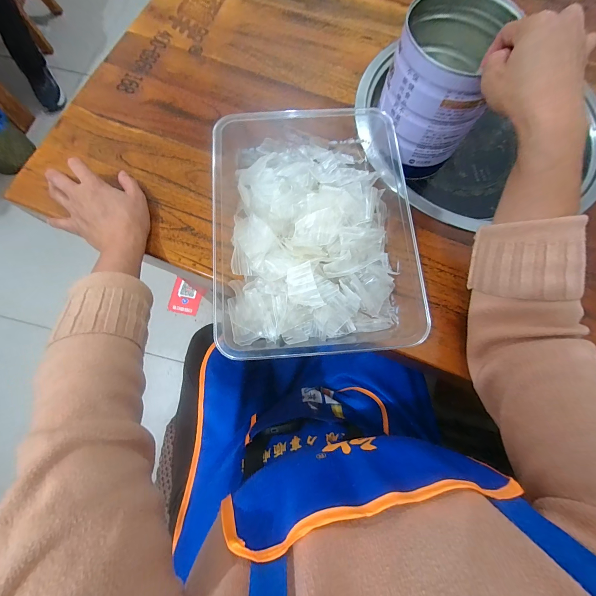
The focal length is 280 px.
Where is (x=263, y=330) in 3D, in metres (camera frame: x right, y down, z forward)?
(-0.040, 0.037, 0.325)

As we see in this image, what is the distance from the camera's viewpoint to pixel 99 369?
0.735 ft

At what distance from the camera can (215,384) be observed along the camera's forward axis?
51.6cm

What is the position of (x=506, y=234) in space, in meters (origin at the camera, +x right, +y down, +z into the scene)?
(0.209, -0.064, 0.281)

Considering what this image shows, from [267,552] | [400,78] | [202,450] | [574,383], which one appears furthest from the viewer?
[202,450]

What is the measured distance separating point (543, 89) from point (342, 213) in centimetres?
19.8

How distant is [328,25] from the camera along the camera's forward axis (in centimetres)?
48.3

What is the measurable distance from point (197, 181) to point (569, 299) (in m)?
0.45

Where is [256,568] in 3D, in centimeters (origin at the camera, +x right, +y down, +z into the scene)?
(-2.5, 16.0, 16.5)

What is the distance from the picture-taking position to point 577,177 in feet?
0.82

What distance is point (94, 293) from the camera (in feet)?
0.89

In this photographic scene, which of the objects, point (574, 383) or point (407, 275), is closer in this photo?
point (574, 383)

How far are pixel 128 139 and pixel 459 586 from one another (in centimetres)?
57.2

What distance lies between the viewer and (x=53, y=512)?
0.16m

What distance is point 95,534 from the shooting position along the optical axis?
0.539 feet

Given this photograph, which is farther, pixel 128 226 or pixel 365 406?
pixel 365 406

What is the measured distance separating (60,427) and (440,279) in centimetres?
40.9

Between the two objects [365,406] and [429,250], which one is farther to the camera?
[365,406]

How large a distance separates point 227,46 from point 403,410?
2.237 ft

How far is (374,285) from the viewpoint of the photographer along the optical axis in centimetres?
32.3

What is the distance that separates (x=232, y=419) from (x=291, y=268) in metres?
0.32

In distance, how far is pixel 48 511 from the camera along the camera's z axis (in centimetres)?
16.2

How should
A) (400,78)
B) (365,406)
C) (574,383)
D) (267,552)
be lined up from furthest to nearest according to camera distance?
(365,406), (400,78), (574,383), (267,552)
